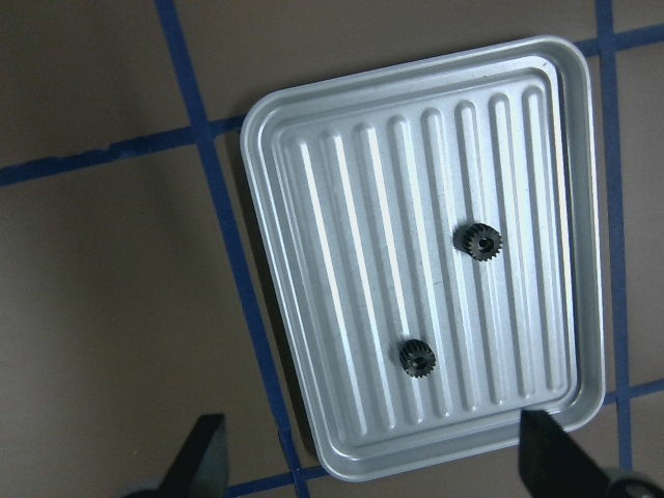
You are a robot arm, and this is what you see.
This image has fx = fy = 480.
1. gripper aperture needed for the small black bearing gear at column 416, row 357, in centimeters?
2
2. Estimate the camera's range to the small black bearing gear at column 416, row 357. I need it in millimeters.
305
